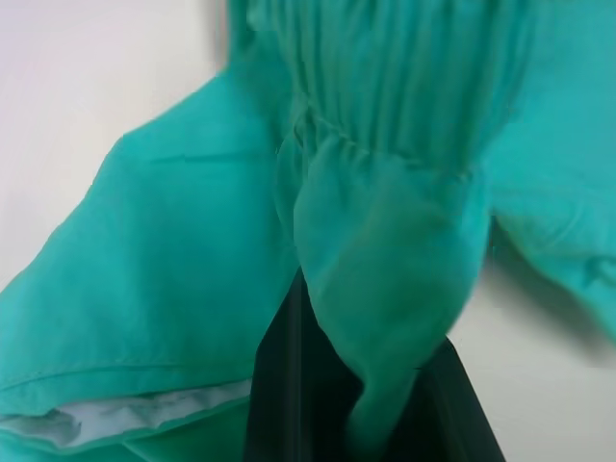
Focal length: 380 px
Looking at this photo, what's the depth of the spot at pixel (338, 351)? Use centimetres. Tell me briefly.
6.3 centimeters, roughly.
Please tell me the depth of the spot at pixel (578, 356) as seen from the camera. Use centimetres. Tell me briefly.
Depth: 13.8 centimeters.
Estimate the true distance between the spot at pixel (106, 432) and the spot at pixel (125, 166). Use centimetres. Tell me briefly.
About 7.6 centimeters.
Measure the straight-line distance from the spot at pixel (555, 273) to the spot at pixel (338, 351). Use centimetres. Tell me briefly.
The distance is about 9.9 centimeters.
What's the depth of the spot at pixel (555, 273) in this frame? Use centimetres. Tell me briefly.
It's roughly 12.5 centimeters from the lens.
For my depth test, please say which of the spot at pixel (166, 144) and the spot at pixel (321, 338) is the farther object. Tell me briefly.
The farther one is the spot at pixel (166, 144).
